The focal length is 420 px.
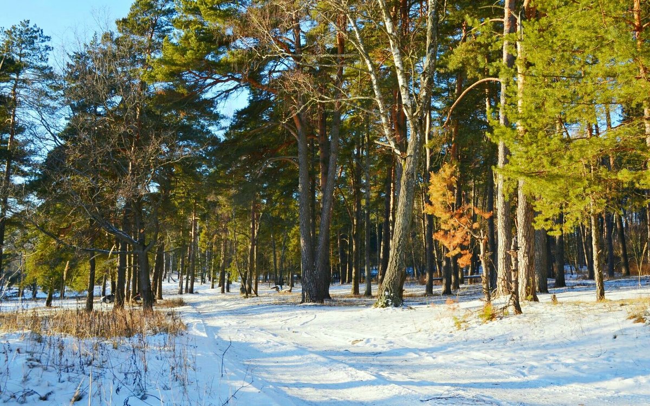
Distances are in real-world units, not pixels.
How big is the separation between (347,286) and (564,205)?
25345mm

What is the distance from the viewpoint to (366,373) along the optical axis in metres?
5.35

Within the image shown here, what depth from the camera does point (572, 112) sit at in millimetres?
7496

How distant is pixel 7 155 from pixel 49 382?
19.0 metres

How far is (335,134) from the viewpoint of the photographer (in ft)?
56.0

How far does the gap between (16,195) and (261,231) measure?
23.2 meters

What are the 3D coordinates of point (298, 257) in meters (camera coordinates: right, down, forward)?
(-2.93, 6.13, 46.56)

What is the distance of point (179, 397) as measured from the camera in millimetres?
4156

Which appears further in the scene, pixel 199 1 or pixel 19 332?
pixel 199 1

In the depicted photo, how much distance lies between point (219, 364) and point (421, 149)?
28.2 ft

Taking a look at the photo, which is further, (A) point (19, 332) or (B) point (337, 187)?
(B) point (337, 187)

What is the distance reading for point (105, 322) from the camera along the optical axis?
8.09 m

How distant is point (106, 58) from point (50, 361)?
1280cm

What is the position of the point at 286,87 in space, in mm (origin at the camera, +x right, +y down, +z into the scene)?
(-1350, -4032, 14555)

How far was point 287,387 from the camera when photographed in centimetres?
496

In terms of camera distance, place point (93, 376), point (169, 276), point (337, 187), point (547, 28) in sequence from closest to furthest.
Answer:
point (93, 376) < point (547, 28) < point (337, 187) < point (169, 276)

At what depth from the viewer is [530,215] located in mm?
10336

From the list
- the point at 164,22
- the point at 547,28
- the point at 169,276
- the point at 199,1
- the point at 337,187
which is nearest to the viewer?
the point at 547,28

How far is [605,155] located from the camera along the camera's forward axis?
7.70m

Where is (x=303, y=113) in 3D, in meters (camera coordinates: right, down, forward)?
(-0.87, -3.63, 17.02)

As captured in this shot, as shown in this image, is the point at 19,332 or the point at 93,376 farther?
the point at 19,332

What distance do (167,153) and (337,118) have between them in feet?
22.8

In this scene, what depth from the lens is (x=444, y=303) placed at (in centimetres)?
1334
